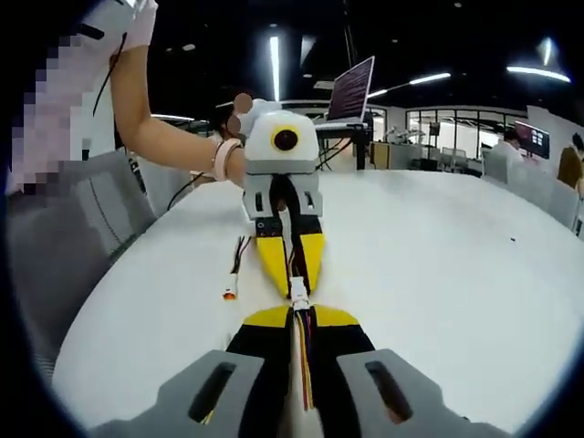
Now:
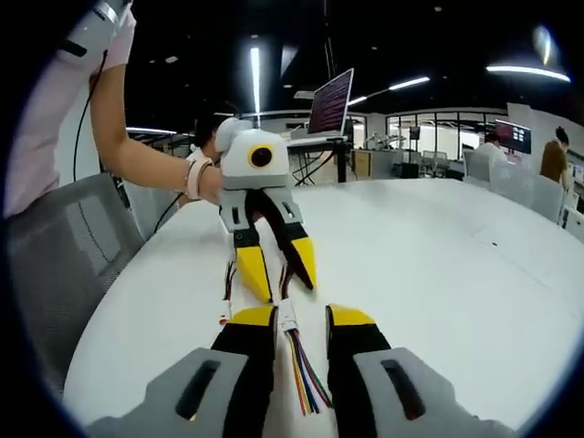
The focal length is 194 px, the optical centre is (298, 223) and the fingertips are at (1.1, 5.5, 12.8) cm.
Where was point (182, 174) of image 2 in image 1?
[209, 155]
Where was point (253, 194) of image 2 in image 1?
[278, 181]
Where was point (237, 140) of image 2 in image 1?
[260, 121]
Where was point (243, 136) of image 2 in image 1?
[266, 117]
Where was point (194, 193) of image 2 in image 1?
[221, 175]
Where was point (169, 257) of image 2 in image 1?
[180, 235]
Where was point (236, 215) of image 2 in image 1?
[260, 202]
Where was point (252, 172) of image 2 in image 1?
[276, 156]
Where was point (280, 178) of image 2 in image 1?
[306, 164]
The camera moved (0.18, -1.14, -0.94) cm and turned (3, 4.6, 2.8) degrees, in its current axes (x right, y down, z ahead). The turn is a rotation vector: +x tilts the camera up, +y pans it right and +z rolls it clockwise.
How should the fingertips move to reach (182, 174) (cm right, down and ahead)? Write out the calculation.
In image 1: (209, 155)
Lens distortion: too large to triangulate
Depth by eye ≈ 25.0 cm
Right of the camera ≈ -17.5 cm
Down from the camera ≈ -7.3 cm
Offset = (right, down, depth) - fingertips = (-17.5, -7.3, 25.0) - (1.1, 5.5, 12.8) = (-18.6, -12.8, 12.2) cm
If I closed now, would that point be between the fingertips? no
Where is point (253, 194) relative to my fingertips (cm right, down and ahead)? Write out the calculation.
In image 1: (278, 181)
Lens distortion: too large to triangulate
Depth by eye ≈ 22.4 cm
Right of the camera = (x - centre x) × depth / focal length = (253 - 298) × 22.4 / 194 = -5.2 cm
Down from the camera = (y - centre y) × depth / focal length = (194 - 223) × 22.4 / 194 = -3.3 cm
Offset = (right, down, depth) - fingertips = (-5.2, -3.3, 22.4) - (1.1, 5.5, 12.8) = (-6.3, -8.8, 9.6) cm
If I closed now, would that point be between the fingertips? no
